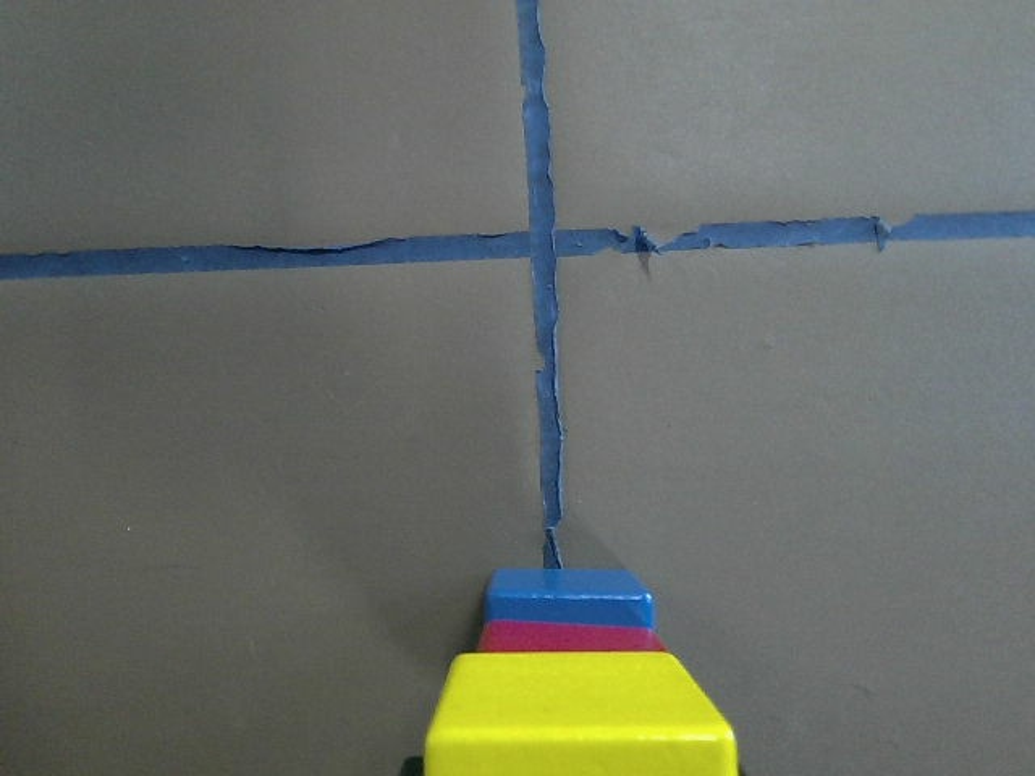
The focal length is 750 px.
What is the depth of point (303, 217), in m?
0.284
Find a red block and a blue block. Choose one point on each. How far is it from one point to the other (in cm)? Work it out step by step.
Red block: pixel (502, 634), depth ≈ 20.6 cm
Blue block: pixel (579, 597), depth ≈ 22.0 cm
Gap across the image ≈ 2.3 cm
Depth gap = 22.0 - 20.6 = 1.4 cm
Straight-line distance = √(gap across the image² + depth gap²) = √(2.3² + 1.4²) = 2.7 cm
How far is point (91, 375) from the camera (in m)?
0.280
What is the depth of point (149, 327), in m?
0.281
